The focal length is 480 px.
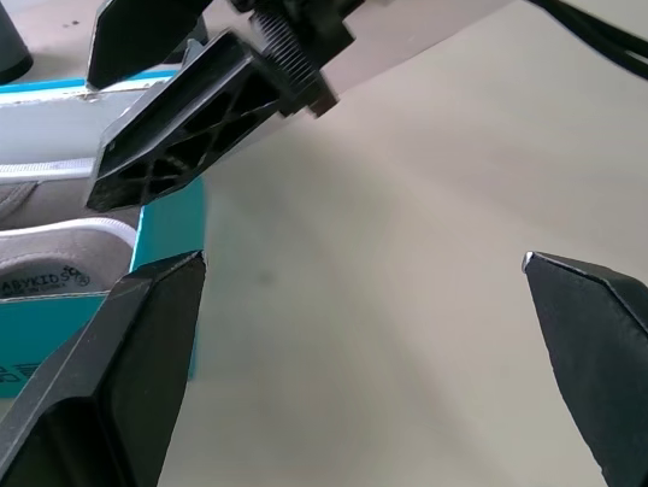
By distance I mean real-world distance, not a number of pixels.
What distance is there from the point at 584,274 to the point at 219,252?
0.584ft

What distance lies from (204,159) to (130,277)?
3.11 inches

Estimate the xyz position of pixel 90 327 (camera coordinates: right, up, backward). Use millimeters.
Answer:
(-34, -12, -69)

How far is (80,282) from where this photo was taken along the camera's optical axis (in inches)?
7.83

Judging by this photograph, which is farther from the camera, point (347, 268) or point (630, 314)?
point (347, 268)

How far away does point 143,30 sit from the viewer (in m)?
0.18

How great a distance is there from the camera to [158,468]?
0.07 metres

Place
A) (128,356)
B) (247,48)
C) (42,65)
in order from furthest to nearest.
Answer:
(42,65), (247,48), (128,356)

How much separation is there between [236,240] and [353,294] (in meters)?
0.06

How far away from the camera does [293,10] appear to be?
0.474 ft

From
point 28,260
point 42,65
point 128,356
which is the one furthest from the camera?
point 42,65

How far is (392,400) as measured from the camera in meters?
0.18

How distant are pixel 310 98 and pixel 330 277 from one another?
3.76 inches

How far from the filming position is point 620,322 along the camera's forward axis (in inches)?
2.85

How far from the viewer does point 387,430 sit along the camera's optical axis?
6.93 inches

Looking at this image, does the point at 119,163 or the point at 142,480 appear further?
the point at 119,163

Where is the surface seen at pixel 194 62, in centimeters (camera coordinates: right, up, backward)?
(-3.9, 5.4, -14.2)

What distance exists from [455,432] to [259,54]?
0.14 meters

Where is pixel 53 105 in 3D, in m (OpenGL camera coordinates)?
(-0.139, 0.071, -0.243)

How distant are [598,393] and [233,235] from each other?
188 millimetres

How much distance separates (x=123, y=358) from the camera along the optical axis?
6.4 centimetres

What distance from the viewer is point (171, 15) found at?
0.18 m

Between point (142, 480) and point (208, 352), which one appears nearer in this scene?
point (142, 480)
